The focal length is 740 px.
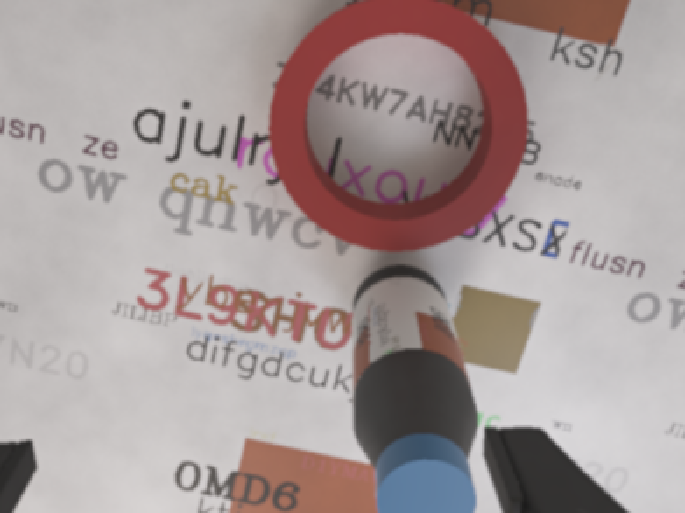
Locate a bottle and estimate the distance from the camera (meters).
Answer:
(412,403), 0.245 meters

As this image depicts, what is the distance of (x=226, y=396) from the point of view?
37.1cm

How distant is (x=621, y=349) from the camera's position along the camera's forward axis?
0.359 m

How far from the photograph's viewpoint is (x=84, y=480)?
0.391 metres

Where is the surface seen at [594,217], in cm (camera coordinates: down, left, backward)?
(-1.8, -11.3, -33.5)

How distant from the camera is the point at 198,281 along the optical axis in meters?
0.349

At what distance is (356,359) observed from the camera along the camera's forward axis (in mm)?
290

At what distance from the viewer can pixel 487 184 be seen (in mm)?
305

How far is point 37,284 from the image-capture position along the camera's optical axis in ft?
1.150

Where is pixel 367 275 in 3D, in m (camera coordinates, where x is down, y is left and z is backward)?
(0.009, -0.011, -0.347)

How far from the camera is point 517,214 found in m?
0.335

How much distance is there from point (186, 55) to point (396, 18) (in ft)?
0.302
